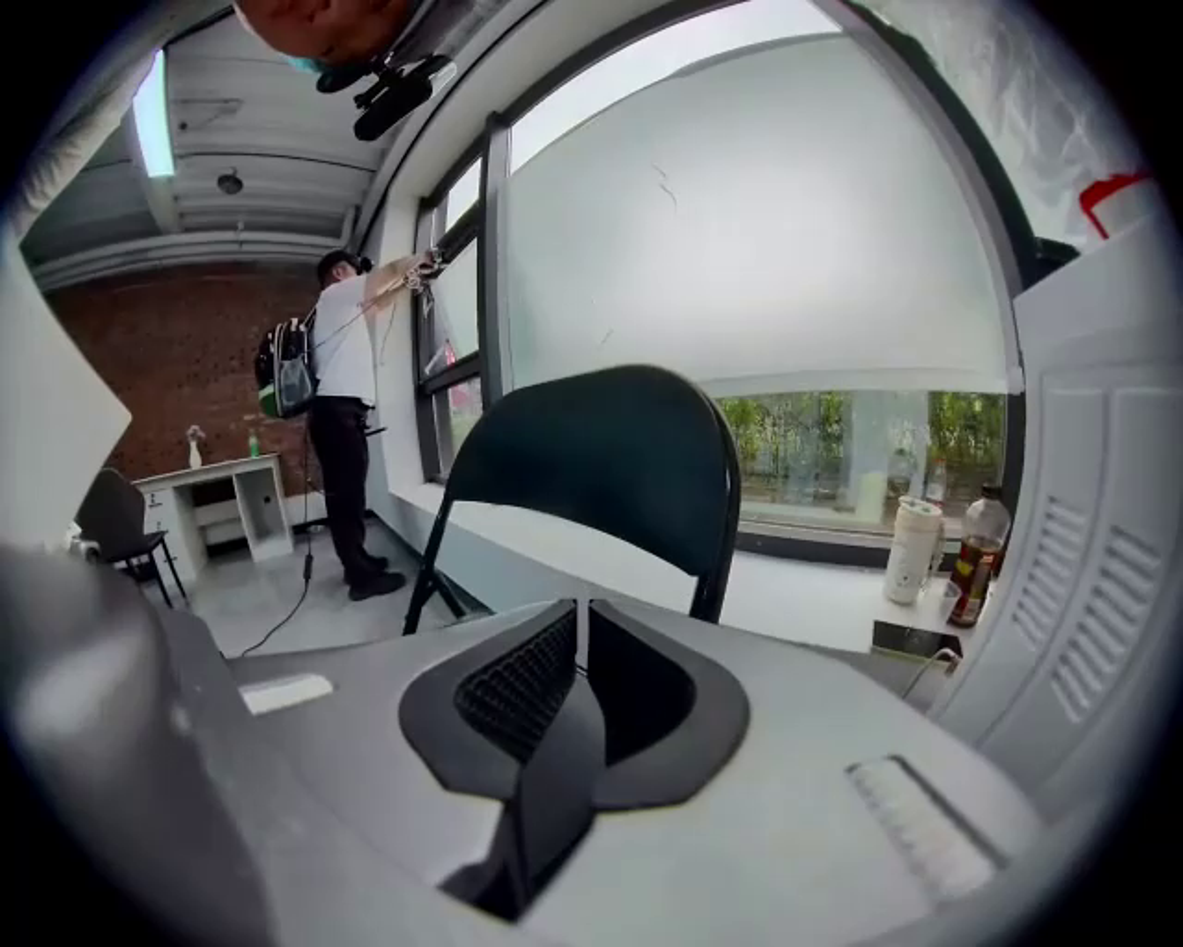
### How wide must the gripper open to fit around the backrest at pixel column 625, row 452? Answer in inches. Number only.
6.4

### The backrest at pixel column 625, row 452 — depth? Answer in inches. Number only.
10.0

